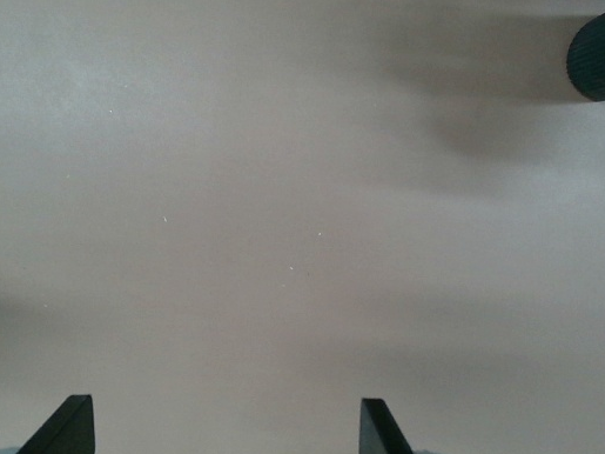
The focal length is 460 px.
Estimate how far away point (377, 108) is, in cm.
53.6
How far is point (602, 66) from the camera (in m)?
0.458
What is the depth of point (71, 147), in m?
0.552
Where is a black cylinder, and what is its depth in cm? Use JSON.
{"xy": [602, 51], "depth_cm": 45.4}
